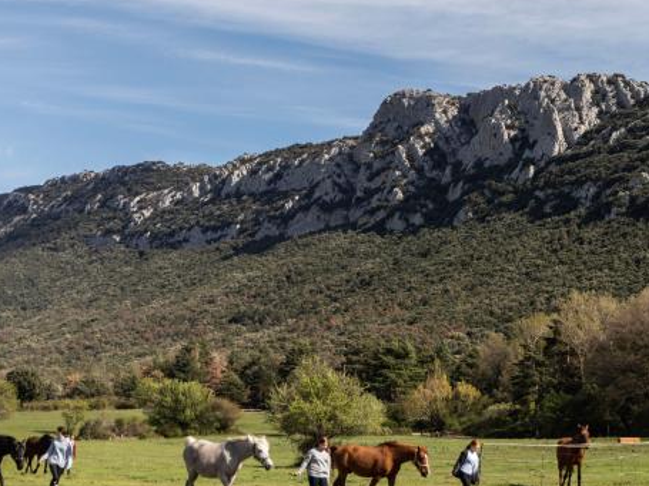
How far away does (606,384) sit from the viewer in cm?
6296

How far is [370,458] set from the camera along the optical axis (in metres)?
21.9

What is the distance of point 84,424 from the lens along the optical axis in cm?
7658

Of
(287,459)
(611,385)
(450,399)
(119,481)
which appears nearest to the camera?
(119,481)

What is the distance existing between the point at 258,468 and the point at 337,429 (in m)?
7.49

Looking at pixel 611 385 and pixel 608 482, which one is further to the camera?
pixel 611 385

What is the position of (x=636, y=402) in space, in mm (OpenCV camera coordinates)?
(22072, 11291, 59601)

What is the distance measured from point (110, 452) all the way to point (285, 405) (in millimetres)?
13415

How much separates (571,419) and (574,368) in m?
7.49

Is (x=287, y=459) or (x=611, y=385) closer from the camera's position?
(x=287, y=459)

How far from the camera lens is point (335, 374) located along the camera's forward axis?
51.3 meters

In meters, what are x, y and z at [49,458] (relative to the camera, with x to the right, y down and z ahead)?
(-7.91, 6.20, 24.91)

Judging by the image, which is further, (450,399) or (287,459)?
(450,399)

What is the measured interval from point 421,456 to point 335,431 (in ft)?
94.0

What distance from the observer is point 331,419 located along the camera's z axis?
160 ft

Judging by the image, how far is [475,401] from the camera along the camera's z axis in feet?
256

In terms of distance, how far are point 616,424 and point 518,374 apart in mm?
10927

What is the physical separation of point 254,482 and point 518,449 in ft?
73.8

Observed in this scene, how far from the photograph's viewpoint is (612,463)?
36.3 m

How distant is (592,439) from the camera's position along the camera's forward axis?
56.3 meters

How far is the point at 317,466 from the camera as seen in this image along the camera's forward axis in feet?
68.4

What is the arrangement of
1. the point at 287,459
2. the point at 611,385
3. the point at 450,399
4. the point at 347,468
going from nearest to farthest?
the point at 347,468 → the point at 287,459 → the point at 611,385 → the point at 450,399

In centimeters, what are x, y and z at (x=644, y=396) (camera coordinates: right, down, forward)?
(2253, 1087, 5946)
